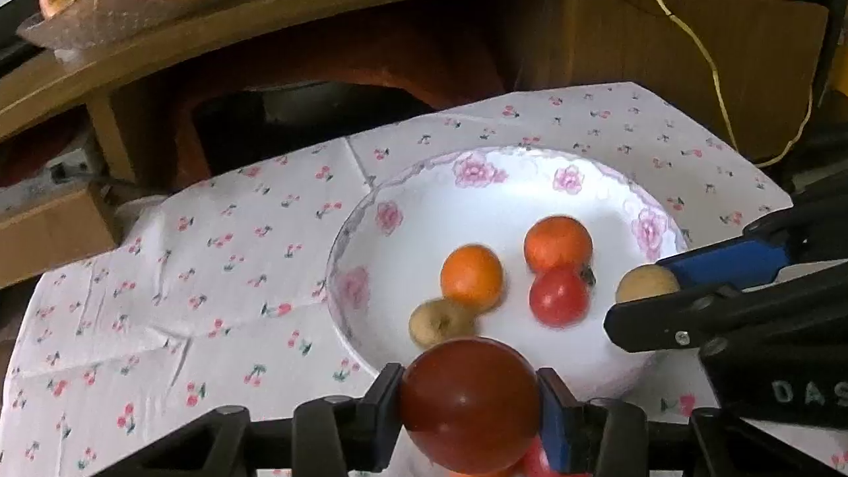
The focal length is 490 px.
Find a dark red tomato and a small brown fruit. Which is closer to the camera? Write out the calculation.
Dark red tomato: pixel (465, 398), depth: about 12.6 cm
Small brown fruit: pixel (641, 280), depth: about 17.0 cm
Compare the depths: 12.6 < 17.0
Closer: dark red tomato
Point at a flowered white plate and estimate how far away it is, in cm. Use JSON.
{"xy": [471, 170], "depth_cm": 30.6}
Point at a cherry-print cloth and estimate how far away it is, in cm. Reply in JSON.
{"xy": [200, 280], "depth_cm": 28.3}
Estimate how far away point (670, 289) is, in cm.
16.7
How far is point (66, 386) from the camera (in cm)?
21.7
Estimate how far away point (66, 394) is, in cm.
21.3
